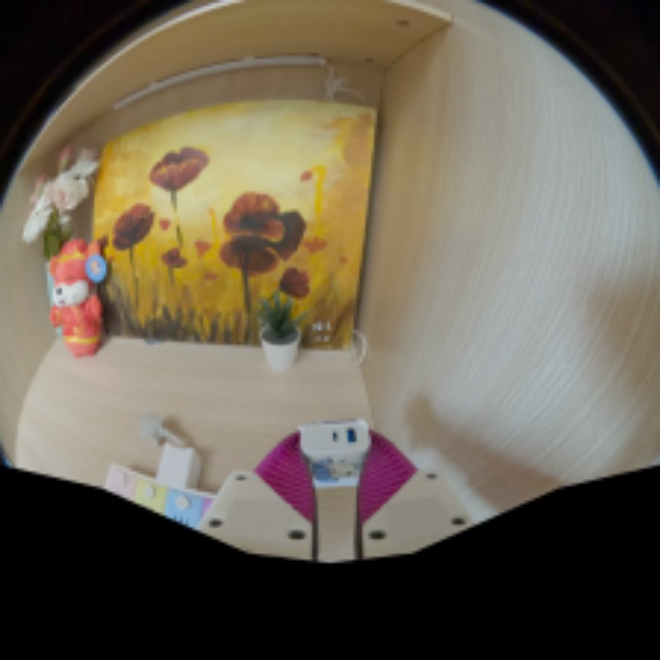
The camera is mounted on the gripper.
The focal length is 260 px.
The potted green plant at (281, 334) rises 106 mm from the table.
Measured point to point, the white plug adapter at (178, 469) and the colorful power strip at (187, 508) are 50 mm apart.
